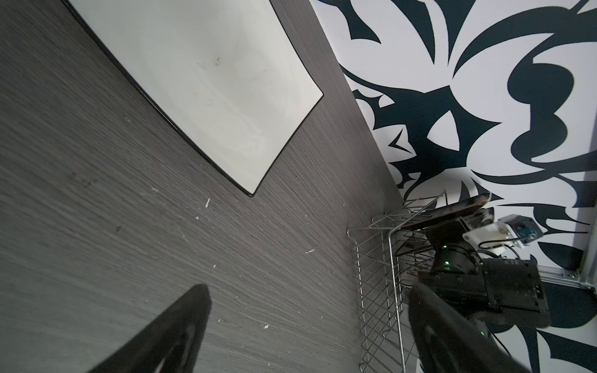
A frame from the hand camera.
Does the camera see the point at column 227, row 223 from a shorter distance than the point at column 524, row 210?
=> Yes.
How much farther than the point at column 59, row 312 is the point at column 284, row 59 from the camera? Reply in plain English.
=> Depth difference is 157 mm.
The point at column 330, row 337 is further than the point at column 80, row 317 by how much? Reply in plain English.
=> My estimate is 214 mm.
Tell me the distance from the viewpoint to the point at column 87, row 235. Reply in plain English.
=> It's about 166 mm away.
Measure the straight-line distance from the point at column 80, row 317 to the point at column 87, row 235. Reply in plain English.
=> About 58 mm.
